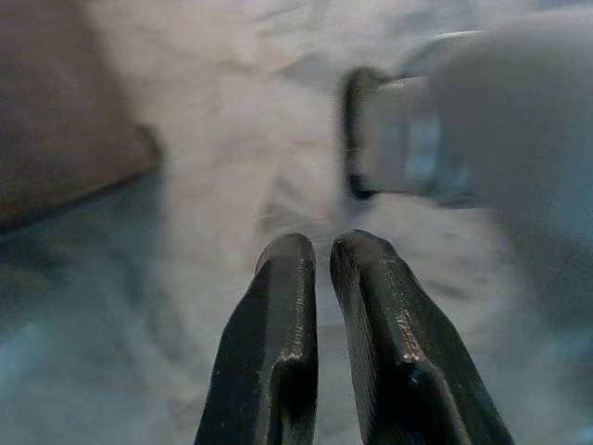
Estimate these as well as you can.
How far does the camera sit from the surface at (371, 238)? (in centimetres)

9.0

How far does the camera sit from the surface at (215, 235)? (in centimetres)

67.8

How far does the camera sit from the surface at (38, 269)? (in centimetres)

85.4

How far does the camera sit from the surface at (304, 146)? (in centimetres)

59.3

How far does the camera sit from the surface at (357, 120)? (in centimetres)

54.2

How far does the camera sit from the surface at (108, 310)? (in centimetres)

84.4

